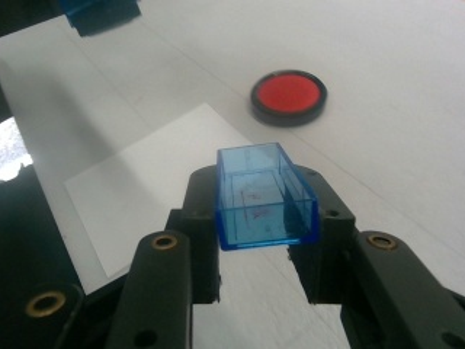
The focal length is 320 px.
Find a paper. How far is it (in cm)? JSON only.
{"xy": [125, 192], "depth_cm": 25.4}
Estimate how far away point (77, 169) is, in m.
0.278
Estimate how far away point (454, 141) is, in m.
0.245
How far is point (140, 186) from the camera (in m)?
0.257
